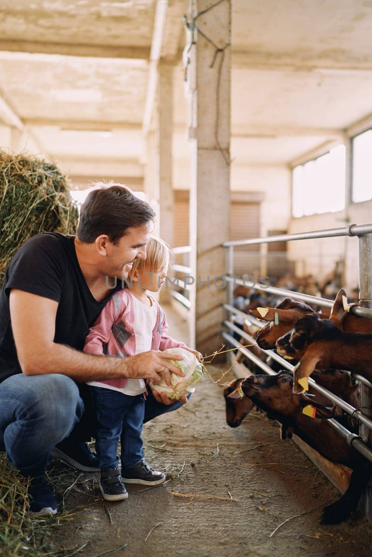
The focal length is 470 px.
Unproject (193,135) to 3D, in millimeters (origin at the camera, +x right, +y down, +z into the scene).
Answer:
(78, -1432, 4666)

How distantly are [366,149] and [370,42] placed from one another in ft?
15.9

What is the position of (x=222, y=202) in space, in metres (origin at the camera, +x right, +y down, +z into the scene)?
(0.37, -0.77, 4.73)

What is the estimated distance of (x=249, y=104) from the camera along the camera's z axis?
11.9m

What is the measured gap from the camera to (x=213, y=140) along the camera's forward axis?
4689 mm

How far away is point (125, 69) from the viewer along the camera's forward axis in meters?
9.70

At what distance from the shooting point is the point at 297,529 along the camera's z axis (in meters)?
1.84

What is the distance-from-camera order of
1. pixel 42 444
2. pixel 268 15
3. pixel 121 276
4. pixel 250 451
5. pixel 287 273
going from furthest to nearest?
1. pixel 287 273
2. pixel 268 15
3. pixel 250 451
4. pixel 121 276
5. pixel 42 444

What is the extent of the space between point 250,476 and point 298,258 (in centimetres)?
1530

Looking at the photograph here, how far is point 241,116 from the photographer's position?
12.9 meters

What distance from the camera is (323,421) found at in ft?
7.12

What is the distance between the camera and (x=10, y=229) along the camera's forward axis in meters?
2.64

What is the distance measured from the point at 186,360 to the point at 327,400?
1.04 m

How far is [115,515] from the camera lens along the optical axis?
6.28 ft

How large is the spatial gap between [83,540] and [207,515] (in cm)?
52

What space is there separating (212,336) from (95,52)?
255 inches

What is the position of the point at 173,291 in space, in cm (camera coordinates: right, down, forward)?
(-27, 27, 993)

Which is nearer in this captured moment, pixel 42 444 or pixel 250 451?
pixel 42 444

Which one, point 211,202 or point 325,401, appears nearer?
point 325,401

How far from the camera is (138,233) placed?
2.01 meters

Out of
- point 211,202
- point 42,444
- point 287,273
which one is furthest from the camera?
point 287,273

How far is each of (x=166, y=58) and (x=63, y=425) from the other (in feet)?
28.7

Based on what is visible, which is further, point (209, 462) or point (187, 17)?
point (187, 17)
